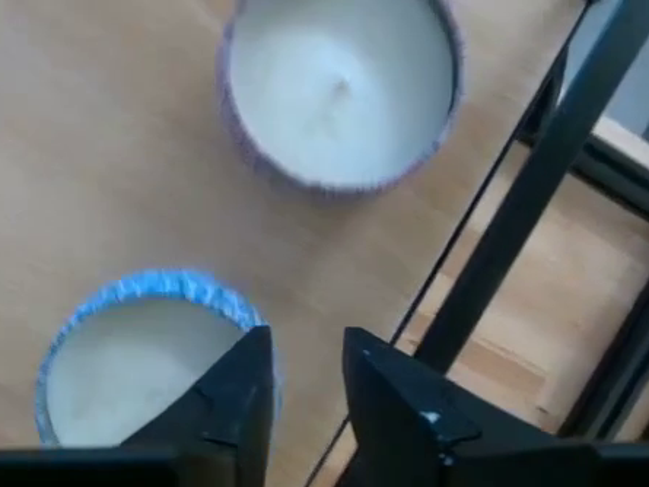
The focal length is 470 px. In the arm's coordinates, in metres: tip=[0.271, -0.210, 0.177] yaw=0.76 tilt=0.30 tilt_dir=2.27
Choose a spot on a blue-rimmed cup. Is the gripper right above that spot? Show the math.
Blue-rimmed cup: at (137, 363)
Where the gripper would land: (301, 313)
Gap right in the image: about -0.046 m
Gap up in the image: about -0.009 m
Image right, in the arm's axes = (cos(yaw), sin(yaw)) = (cos(0.76), sin(0.76)) = (0.725, 0.689)
Image up, in the arm's axes = (-sin(yaw), cos(yaw)) = (-0.689, 0.725)
Move = gap right * image right + gap up * image up = -0.046 * (0.725, 0.689) + (-0.009) * (-0.689, 0.725) = (-0.027, -0.038) m
Goal = tip + move = (0.271, -0.210) + (-0.027, -0.038) = (0.244, -0.248) m
Distance to move = sqrt((-0.027)^2 + (-0.038)^2) = 0.047 m
Lined up (within 0.02 m)? 0.047 >= 0.02, so no
